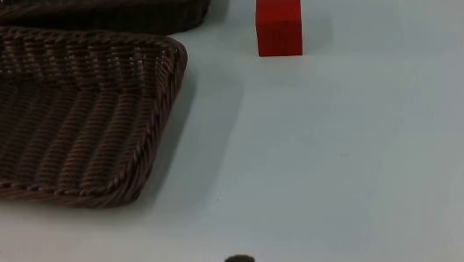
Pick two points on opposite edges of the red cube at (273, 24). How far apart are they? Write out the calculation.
True size ≈ 4.7 cm
Edges: (256, 25), (301, 23)
Size in the image = √((301 − 256)² + (25 − 23)²) = 45 px
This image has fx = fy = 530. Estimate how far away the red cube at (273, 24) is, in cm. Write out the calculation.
Depth = focal length × true size ÷ size in the image = 530 × 4.7 ÷ 45 = 55.4 cm
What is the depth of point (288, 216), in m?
0.459
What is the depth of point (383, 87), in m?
0.552
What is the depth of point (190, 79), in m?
0.576
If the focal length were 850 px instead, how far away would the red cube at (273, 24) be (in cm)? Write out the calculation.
Depth = focal length × true size ÷ size in the image = 850 × 4.7 ÷ 45 = 88.8 cm
